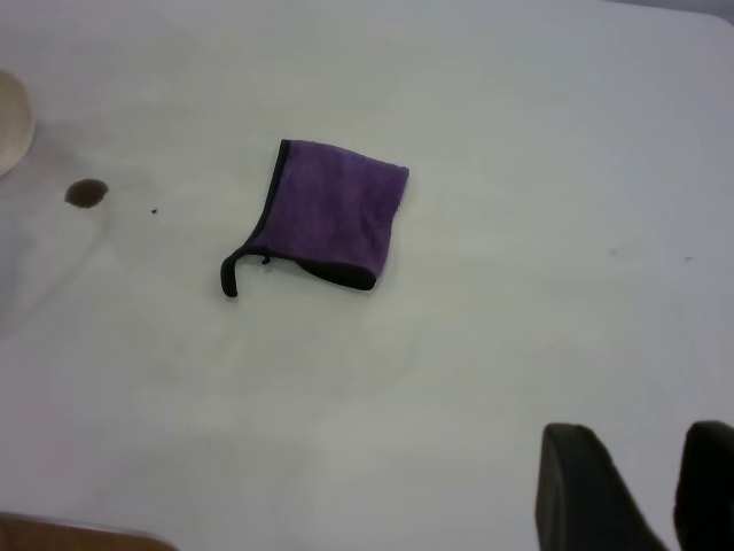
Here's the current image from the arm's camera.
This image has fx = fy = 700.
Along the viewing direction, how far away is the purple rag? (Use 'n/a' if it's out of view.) Roughly 22.4 in from the viewpoint.
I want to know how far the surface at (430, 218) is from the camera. Roughly 22.8 in from the viewpoint.
